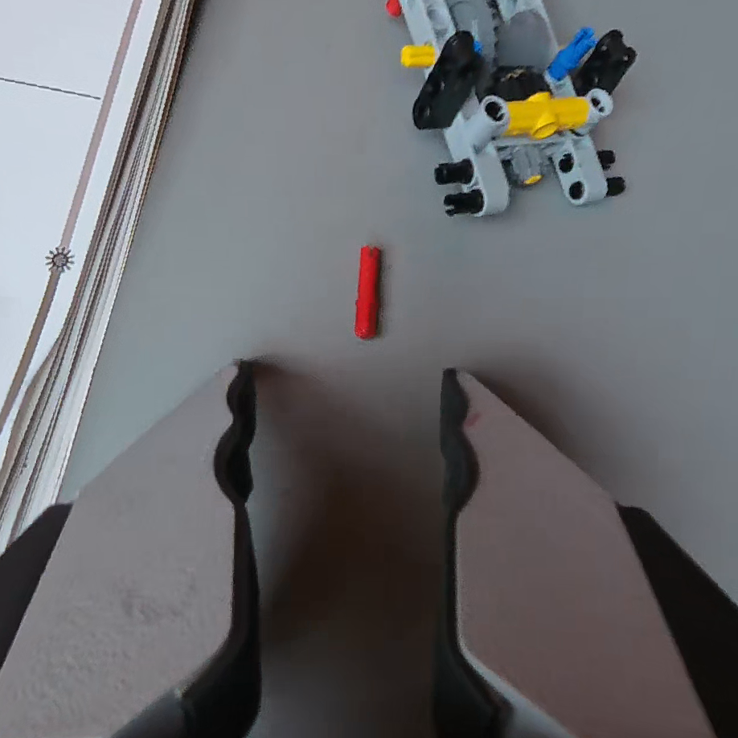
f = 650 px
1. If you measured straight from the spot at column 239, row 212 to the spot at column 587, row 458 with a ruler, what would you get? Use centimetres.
Approximately 10.7 centimetres.
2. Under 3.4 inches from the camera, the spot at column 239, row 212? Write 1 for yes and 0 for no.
0
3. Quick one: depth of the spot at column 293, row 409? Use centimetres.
15.4 centimetres from the camera.
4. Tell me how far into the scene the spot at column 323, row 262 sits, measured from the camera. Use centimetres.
Maybe 16.8 centimetres.
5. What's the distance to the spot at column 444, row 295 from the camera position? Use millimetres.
170 millimetres.
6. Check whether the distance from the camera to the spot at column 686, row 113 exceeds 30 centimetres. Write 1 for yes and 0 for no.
0
